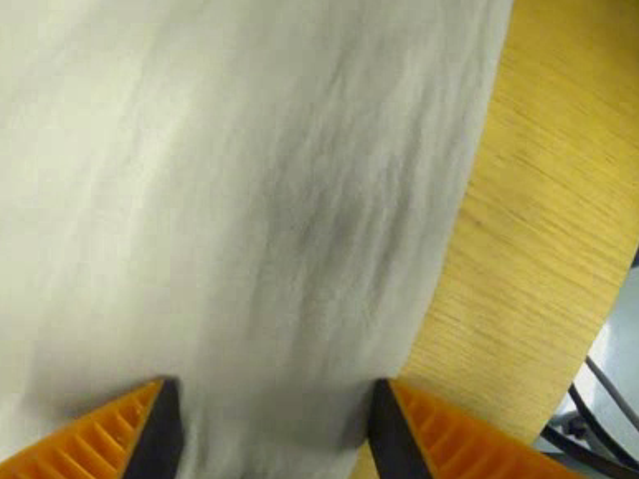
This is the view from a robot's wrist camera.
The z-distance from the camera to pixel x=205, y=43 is 16 centimetres.
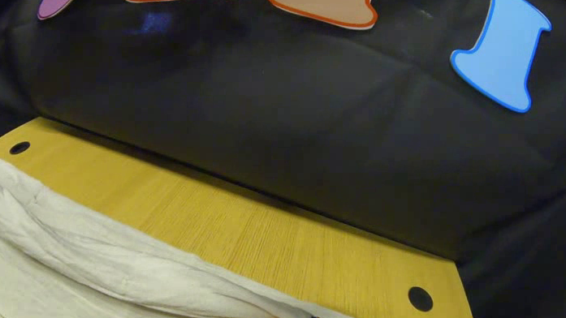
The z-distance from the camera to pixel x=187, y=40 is 33 centimetres.
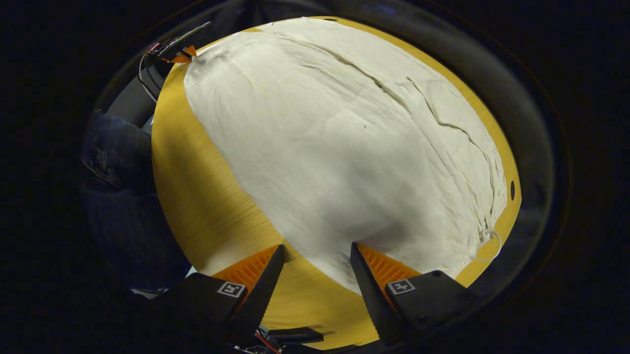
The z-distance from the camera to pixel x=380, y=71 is 17 centimetres.
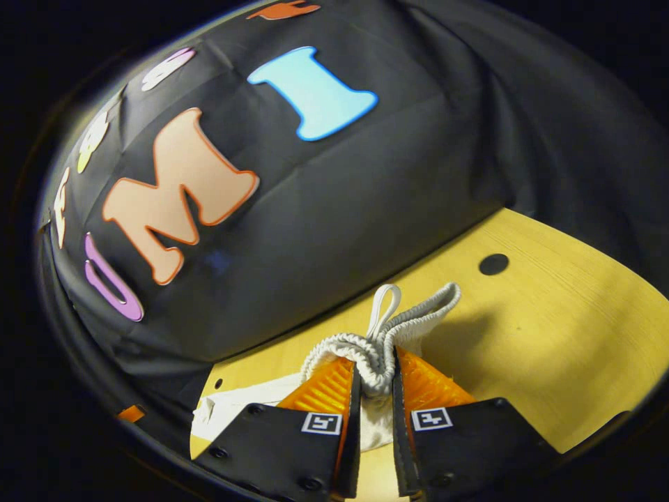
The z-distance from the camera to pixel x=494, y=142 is 35 centimetres.
